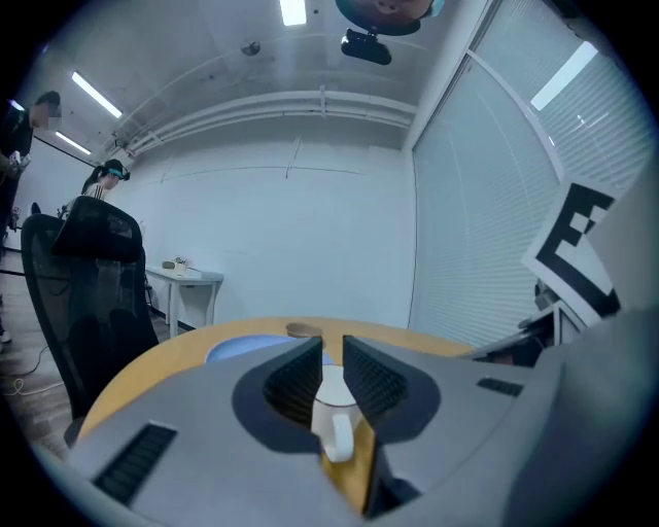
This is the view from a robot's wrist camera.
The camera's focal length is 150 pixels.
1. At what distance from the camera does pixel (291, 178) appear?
1.57 metres
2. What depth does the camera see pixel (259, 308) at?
1.41 metres
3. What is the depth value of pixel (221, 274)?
1.43 metres
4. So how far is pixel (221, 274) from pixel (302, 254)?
0.89 metres
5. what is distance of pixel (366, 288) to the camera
1.44 metres
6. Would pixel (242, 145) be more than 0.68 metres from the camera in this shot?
Yes
